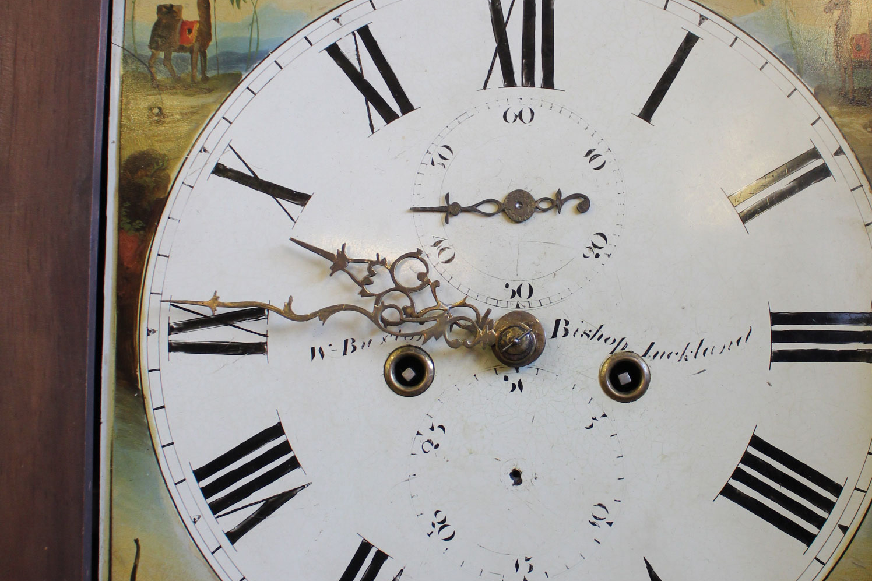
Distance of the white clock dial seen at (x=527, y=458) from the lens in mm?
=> 537
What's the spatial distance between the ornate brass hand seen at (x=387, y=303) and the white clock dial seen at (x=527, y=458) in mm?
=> 85
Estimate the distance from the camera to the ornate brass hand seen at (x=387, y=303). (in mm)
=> 540
